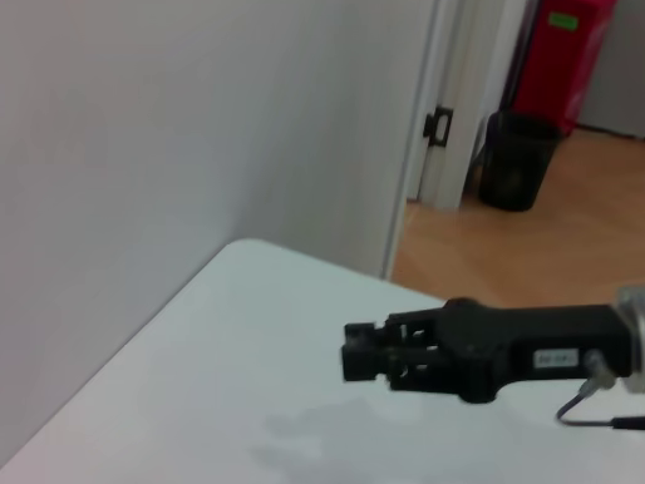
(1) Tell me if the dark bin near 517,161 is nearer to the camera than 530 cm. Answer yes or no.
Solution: Yes
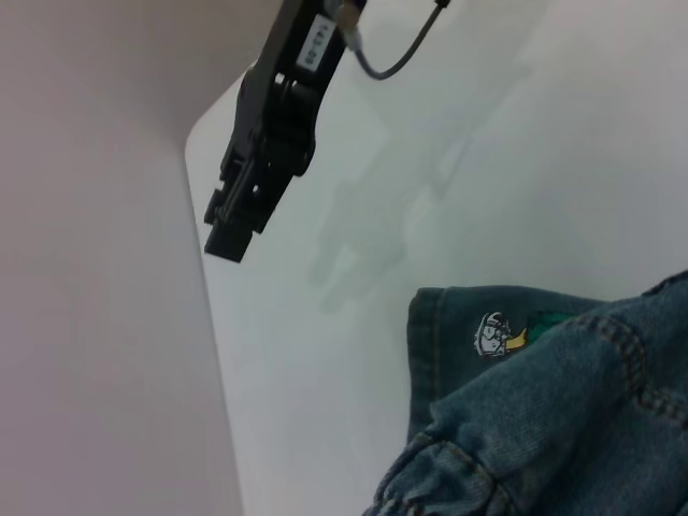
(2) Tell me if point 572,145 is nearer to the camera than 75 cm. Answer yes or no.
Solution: Yes
